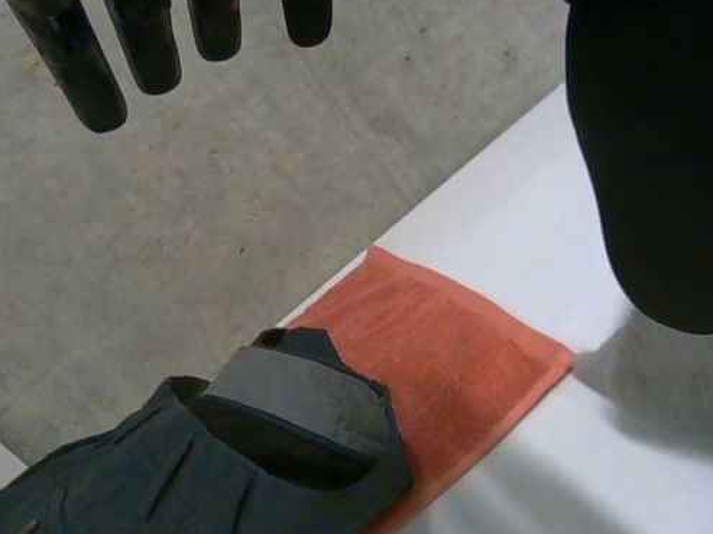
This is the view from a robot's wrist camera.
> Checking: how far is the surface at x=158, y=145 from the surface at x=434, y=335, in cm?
40.6 cm.
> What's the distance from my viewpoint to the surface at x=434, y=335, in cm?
42.3 cm.
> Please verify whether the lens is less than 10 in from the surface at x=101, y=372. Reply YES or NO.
NO.
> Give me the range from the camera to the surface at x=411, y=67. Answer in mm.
705 mm.
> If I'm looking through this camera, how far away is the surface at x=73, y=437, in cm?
67.4 cm.
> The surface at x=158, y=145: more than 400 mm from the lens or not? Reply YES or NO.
YES.
